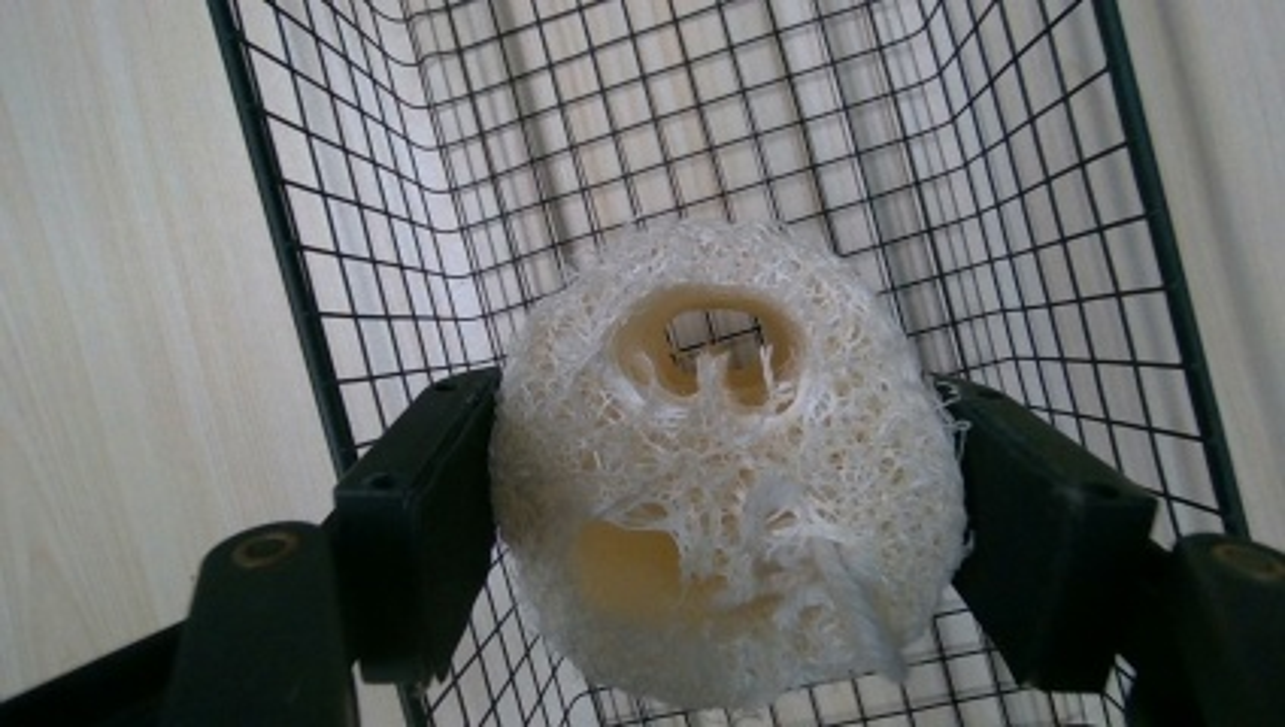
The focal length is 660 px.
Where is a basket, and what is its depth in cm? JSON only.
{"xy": [480, 131], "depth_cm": 19.5}
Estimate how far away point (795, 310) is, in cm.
8.1
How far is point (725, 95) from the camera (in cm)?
18.6
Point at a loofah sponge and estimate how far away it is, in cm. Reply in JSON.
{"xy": [728, 501], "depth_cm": 7.8}
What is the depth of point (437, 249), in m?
0.199
